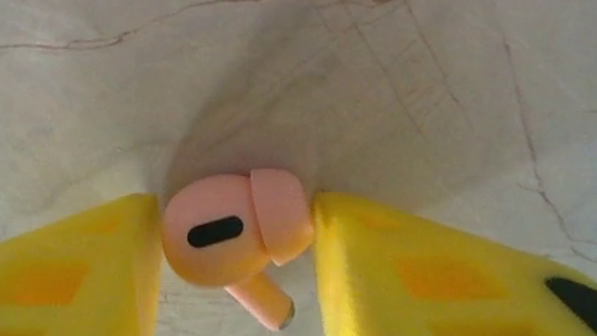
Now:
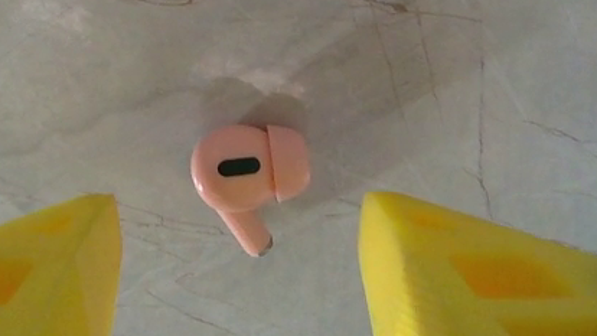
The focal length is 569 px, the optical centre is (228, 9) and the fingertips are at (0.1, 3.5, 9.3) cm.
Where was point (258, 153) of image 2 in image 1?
[238, 210]
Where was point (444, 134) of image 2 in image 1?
[480, 145]
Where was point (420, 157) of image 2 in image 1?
[456, 178]
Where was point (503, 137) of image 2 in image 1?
[560, 136]
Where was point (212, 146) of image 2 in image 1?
[182, 210]
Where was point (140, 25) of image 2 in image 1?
[72, 77]
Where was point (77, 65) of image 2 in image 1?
[17, 136]
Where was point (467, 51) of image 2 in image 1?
[483, 35]
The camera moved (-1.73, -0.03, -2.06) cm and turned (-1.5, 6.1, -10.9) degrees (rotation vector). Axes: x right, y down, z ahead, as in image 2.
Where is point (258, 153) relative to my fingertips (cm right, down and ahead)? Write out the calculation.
In image 1: (238, 210)
Lens distortion: small
With the camera's turn undone = (238, 210) rotated by (1.5, -6.1, 10.9) degrees = (141, 187)
Disparity in x = 141 − 258 = -117 px
Pixels from centre = 141 − 228 = -87 px
Depth = (focal length × move right − pixels from centre × move ahead) ÷ disparity = (569 × (-1.73) − (-87) × (-2.06)) ÷ (-117) = (-984.37 − 179.22) ÷ (-117) = -1163.59 ÷ (-117) = 9.9 cm
Right of the camera = (x − centre x) × depth ÷ focal length = (258 − 228) × 9.9 ÷ 569 = 0.5 cm
Down from the camera = (y − centre y) × depth ÷ focal length = (153 − 9) × 9.9 ÷ 569 = 2.5 cm
From the fingertips = (right, down, depth) − fingertips = (0.5, 2.5, 9.9) − (0.1, 3.5, 9.3) = (0.4, -1.0, 0.6) cm
Between the fingers? maybe
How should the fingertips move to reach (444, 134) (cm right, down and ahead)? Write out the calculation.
In image 1: (480, 145)
Lens distortion: small
With the camera's turn undone = (480, 145) rotated by (1.5, -6.1, 10.9) degrees = (382, 162)
Disparity in x = 382 − 444 = -62 px
Pixels from centre = 382 − 228 = 154 px
Depth = (focal length × move right − pixels from centre × move ahead) ÷ disparity = (569 × (-1.73) − 154 × (-2.06)) ÷ (-62) = (-984.37 − (-317.24)) ÷ (-62) = -667.13 ÷ (-62) = 10.8 cm
Right of the camera = (x − centre x) × depth ÷ focal length = (444 − 228) × 10.8 ÷ 569 = 4.1 cm
Down from the camera = (y − centre y) × depth ÷ focal length = (134 − 9) × 10.8 ÷ 569 = 2.4 cm
From the fingertips = (right, down, depth) − fingertips = (4.1, 2.4, 10.8) − (0.1, 3.5, 9.3) = (4.0, -1.1, 1.5) cm
Between the fingers? no
